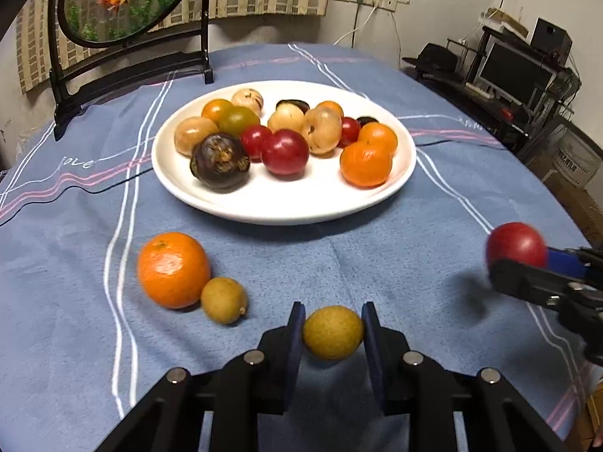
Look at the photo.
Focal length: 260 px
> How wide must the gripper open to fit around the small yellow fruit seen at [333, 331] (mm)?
The small yellow fruit seen at [333, 331]: about 26 mm.
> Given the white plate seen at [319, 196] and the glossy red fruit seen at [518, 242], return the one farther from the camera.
It's the white plate.
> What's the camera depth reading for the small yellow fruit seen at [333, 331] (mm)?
Looks like 104 mm.
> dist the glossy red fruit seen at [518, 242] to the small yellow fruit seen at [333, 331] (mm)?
Roughly 104 mm.
